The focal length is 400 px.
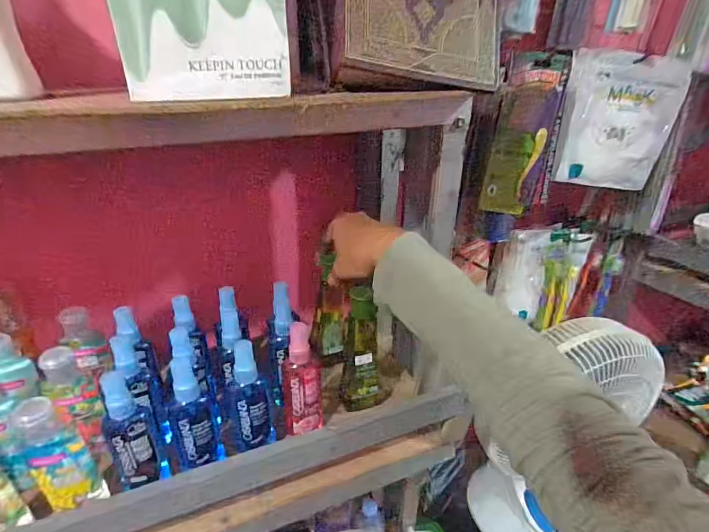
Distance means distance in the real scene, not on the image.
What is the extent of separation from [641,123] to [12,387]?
0.860 meters

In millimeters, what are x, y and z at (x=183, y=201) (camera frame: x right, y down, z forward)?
(-243, -89, 570)

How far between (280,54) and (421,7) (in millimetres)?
134

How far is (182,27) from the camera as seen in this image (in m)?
0.263

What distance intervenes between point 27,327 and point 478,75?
55.7cm

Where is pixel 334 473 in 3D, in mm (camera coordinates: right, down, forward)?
(-22, 228, 425)

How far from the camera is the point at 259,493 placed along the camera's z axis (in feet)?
1.265

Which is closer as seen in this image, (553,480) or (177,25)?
(177,25)

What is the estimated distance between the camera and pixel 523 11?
0.553 metres

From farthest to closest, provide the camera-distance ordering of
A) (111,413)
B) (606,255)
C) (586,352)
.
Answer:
1. (606,255)
2. (586,352)
3. (111,413)

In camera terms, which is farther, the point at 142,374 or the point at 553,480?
the point at 142,374

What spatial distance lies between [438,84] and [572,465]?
0.310 meters

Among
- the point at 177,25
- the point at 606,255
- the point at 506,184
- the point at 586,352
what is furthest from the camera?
the point at 606,255

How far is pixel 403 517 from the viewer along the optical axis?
0.696 m

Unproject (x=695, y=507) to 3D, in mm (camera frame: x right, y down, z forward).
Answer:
(219, 156, 257)

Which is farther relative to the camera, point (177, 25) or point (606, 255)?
point (606, 255)

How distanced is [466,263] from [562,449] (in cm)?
42.1

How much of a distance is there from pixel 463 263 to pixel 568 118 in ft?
0.851

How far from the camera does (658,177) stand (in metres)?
0.703

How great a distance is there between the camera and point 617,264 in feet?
2.574

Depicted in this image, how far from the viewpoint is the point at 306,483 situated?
41.4 cm

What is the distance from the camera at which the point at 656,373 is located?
2.310ft

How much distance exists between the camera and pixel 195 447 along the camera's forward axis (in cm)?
39.3
